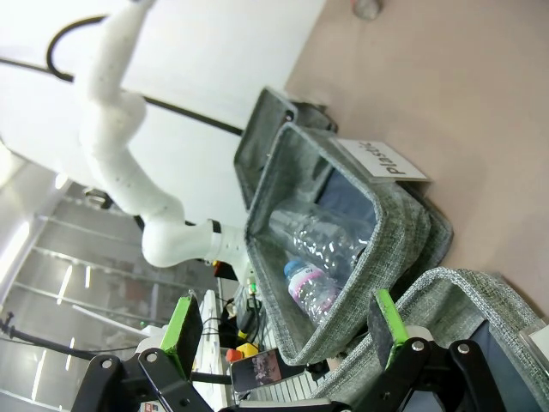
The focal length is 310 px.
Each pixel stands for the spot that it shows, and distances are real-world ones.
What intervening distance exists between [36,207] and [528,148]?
3.945m

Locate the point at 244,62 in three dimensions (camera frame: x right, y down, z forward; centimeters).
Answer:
(-11.0, -54.1, 104.4)

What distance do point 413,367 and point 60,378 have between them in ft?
11.419

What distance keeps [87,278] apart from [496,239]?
3739 millimetres

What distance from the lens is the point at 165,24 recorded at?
923 mm

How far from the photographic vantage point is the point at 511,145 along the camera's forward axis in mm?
231

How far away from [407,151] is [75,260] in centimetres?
372.1

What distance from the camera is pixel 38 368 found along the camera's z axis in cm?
214.7

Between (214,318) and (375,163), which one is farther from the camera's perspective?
(214,318)

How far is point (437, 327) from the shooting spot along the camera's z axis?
0.780 feet

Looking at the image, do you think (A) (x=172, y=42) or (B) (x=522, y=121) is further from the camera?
(A) (x=172, y=42)

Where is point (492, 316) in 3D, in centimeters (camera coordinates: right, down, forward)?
(12.6, 6.0, 14.3)

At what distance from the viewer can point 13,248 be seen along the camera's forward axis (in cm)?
237.4

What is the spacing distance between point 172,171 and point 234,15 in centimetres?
79.3

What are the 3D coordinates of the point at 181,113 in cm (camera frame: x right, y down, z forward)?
(-37.5, -39.2, 117.5)

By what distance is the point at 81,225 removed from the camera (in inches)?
133.41

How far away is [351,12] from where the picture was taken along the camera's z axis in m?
0.592

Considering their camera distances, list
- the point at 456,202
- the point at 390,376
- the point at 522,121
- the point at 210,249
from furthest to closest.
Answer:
the point at 210,249 > the point at 456,202 > the point at 522,121 > the point at 390,376

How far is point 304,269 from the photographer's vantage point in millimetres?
411

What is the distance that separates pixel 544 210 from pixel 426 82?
0.776 ft

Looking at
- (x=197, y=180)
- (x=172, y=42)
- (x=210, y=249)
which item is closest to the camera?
(x=210, y=249)

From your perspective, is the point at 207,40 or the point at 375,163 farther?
the point at 207,40

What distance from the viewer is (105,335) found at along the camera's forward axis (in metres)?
2.810
